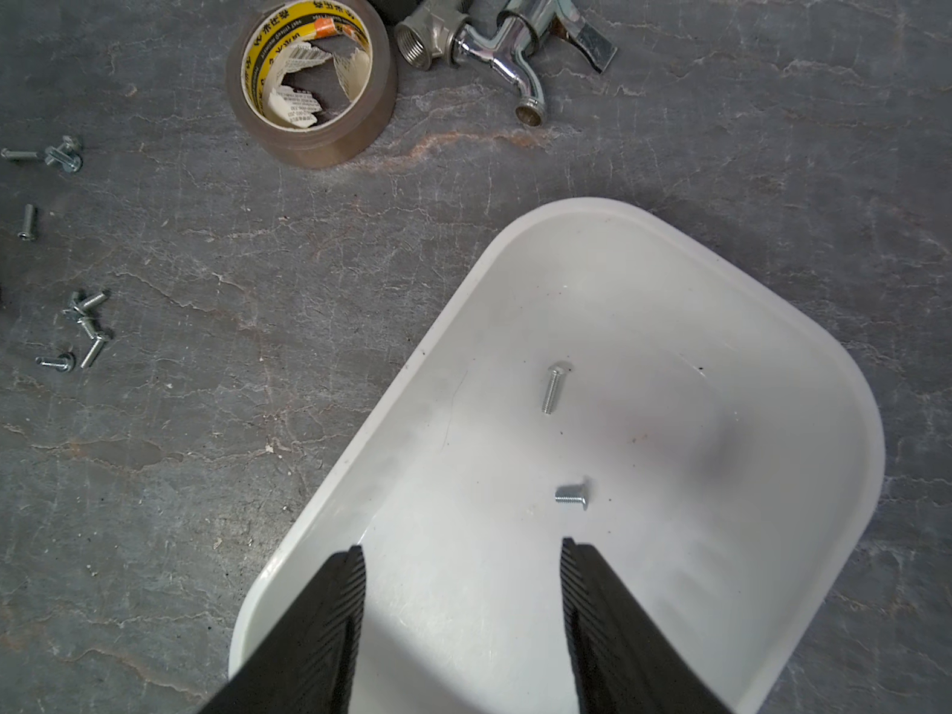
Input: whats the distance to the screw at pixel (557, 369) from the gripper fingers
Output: 138 mm
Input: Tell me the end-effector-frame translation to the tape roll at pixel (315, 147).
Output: 85 mm left, 81 mm up and 191 mm forward
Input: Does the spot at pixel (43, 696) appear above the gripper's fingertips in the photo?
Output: No
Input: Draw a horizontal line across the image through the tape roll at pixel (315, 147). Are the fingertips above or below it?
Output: Below
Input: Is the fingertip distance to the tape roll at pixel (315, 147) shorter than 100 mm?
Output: No
